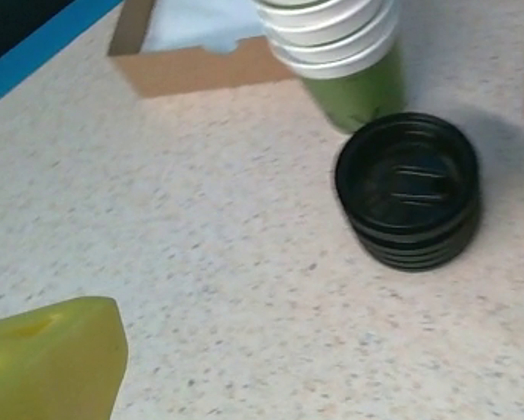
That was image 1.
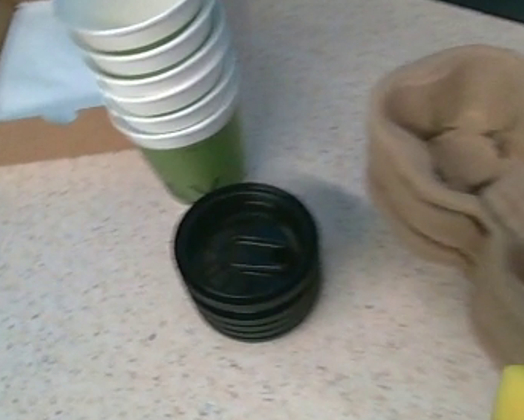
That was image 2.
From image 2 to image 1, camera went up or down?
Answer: down
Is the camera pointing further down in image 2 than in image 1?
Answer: no
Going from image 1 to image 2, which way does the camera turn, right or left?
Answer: right
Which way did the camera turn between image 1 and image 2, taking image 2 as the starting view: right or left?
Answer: left
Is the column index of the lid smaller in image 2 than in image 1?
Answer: yes
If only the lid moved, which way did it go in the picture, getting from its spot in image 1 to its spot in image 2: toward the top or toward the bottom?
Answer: toward the bottom
